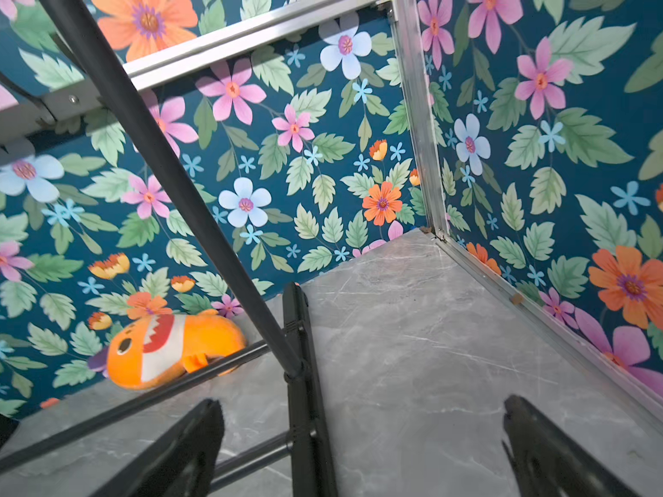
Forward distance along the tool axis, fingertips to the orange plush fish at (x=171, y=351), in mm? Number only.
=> 257
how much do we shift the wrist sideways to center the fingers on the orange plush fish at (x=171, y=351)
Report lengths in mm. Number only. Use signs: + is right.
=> -279
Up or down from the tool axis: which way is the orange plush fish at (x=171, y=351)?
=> down
